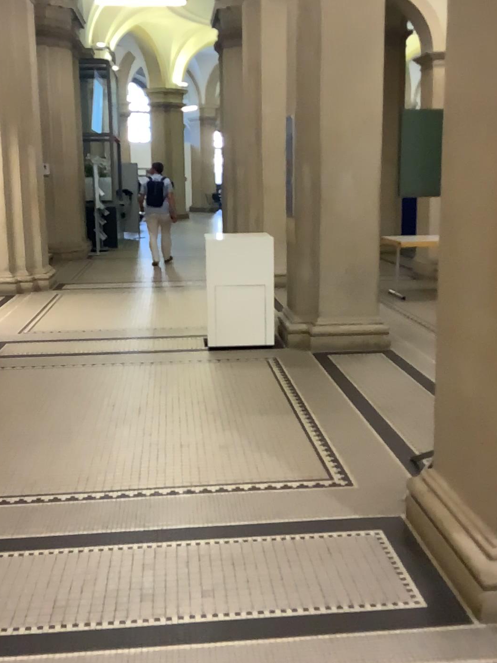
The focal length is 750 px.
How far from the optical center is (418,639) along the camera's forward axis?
2.53 m

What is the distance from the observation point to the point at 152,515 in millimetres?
3447

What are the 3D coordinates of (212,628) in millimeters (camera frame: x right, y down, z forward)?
(-121, 995, 2585)

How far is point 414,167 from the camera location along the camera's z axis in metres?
3.45

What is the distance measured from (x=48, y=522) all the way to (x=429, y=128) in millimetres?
2483

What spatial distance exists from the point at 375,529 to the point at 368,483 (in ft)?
1.57

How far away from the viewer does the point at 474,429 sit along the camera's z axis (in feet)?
9.44

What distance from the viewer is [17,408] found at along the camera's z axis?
4.89m

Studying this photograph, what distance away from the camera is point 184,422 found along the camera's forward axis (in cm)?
466

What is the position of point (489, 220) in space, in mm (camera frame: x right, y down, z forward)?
(852, -393, 2651)

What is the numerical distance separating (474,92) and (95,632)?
2315mm

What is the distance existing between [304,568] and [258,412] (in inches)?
74.4

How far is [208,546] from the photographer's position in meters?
3.16

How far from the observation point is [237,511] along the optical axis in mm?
3475

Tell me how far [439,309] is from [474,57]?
99cm

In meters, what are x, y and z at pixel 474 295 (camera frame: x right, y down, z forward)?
(0.85, -0.14, 2.81)

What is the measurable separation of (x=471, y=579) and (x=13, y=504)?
207 centimetres

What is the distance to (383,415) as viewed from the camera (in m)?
4.71
